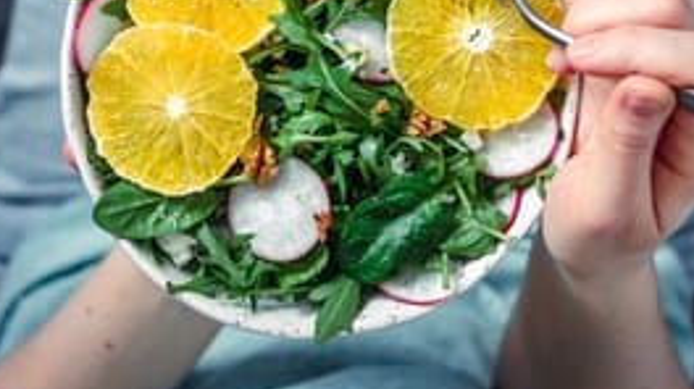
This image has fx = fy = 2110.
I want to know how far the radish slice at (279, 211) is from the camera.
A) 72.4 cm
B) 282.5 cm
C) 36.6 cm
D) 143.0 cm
A) 72.4 cm
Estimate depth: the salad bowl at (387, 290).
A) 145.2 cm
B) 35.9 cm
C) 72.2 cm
C) 72.2 cm
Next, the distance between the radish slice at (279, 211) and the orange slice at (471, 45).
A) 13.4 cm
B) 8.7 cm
B) 8.7 cm
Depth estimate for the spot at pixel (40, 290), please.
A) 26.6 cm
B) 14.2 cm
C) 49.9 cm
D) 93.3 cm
D) 93.3 cm
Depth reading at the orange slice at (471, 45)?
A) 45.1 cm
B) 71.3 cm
B) 71.3 cm
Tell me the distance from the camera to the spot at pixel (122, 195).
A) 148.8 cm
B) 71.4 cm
B) 71.4 cm
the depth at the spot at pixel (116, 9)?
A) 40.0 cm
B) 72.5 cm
B) 72.5 cm
